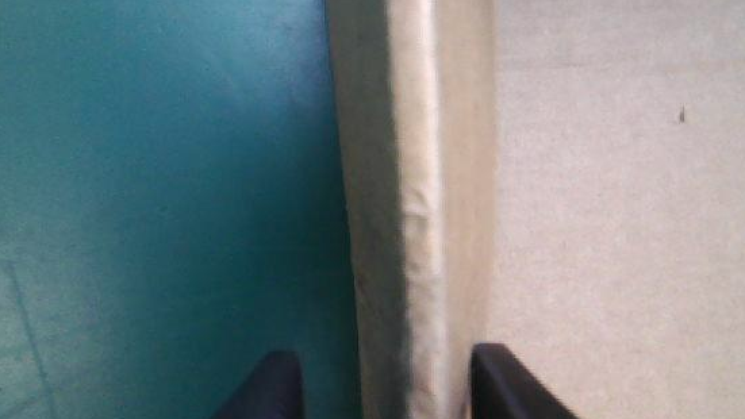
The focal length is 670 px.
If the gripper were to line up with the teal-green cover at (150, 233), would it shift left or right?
Left, I think.
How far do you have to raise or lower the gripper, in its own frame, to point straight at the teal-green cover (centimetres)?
I'd say 0.5 centimetres up.
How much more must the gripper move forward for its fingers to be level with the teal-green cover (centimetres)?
Close to 6.7 centimetres.
